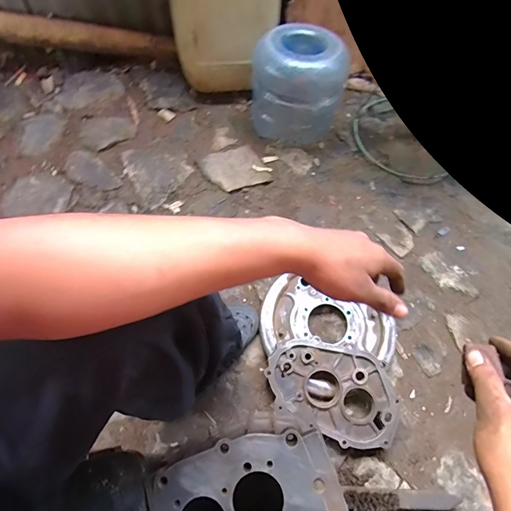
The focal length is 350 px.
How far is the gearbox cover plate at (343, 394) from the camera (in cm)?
70.8
